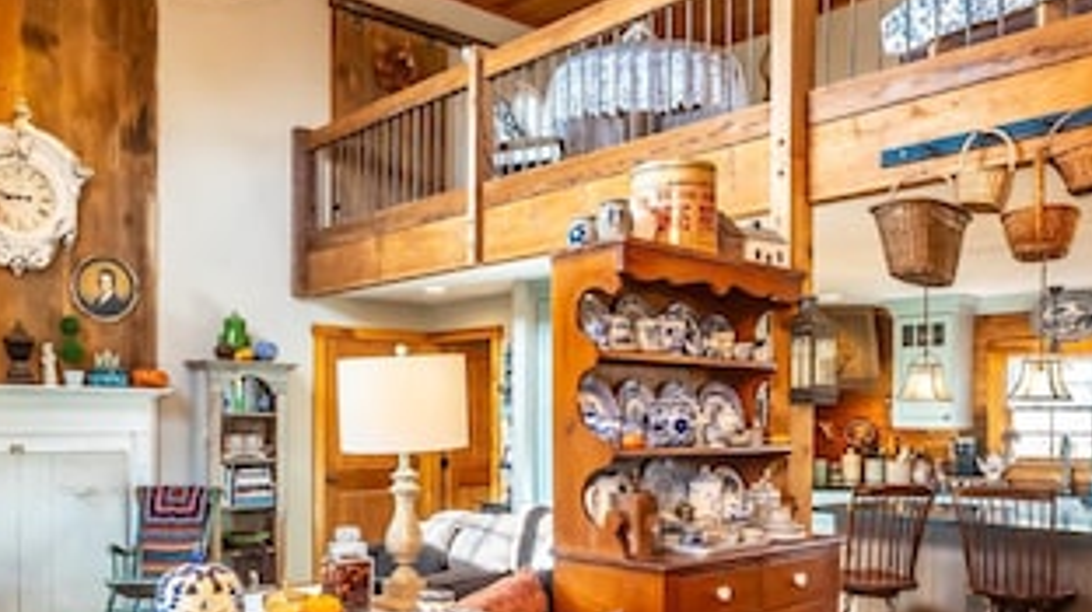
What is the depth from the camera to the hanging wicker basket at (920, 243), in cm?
299.2
